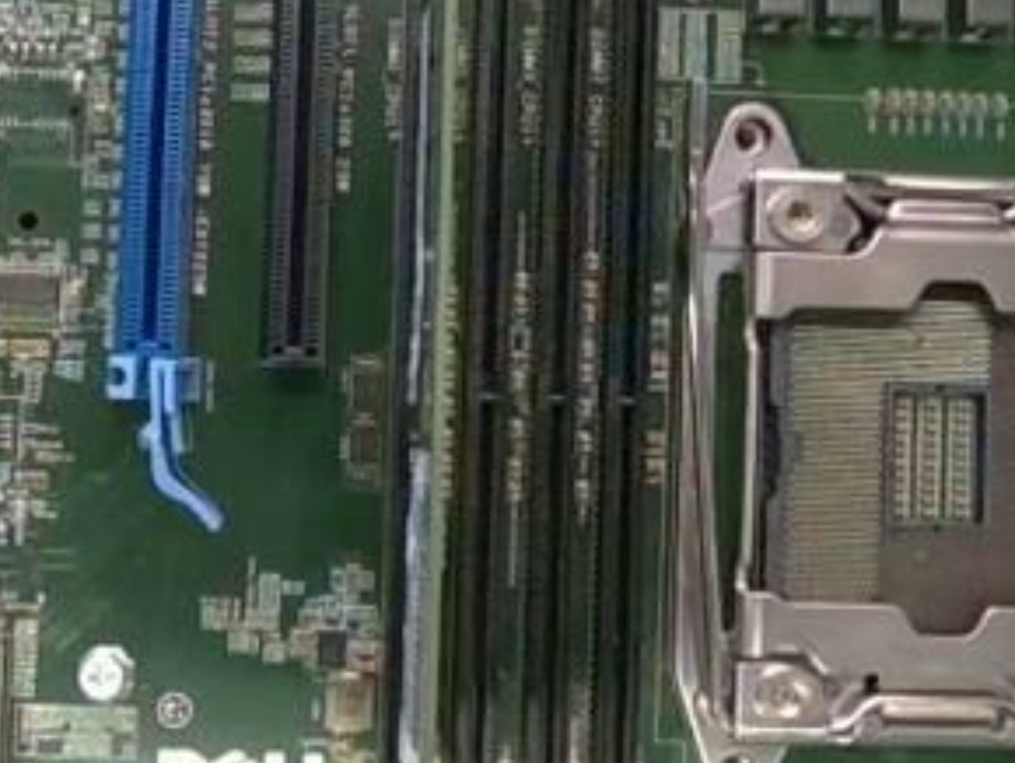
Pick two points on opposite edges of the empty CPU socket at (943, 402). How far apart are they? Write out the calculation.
True size ≈ 8.4 cm
Edge pixels: (937, 744), (948, 180)
Size in pixels = √((948 − 937)² + (744 − 180)²) = 564 px
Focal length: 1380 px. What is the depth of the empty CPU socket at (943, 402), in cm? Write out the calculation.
Distance = focal length × true size ÷ size in pixels = 1380 × 8.4 ÷ 564 = 20.6 cm
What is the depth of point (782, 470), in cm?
20.4
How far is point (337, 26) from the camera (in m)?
0.208
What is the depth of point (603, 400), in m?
0.205
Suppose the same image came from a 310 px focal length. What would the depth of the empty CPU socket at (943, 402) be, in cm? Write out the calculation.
Distance = focal length × true size ÷ size in pixels = 310 × 8.4 ÷ 564 = 4.6 cm
